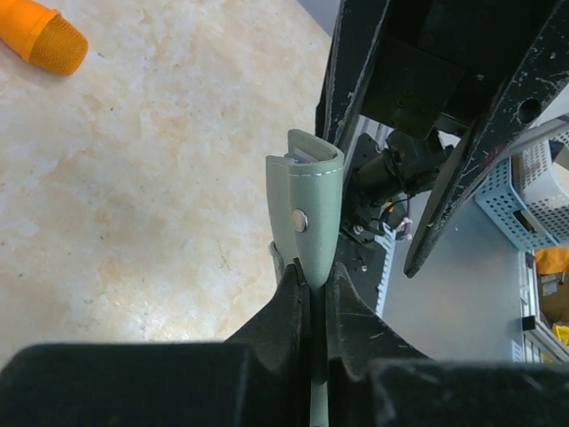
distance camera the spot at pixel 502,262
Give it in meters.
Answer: 0.845m.
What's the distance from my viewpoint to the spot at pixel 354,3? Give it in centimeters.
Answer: 15.8cm.
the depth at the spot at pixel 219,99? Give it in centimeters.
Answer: 50.9cm.
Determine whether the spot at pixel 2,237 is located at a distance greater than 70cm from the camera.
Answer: Nope.
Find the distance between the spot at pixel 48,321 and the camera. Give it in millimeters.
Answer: 319mm.
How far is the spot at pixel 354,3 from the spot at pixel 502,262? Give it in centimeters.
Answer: 82.9cm.
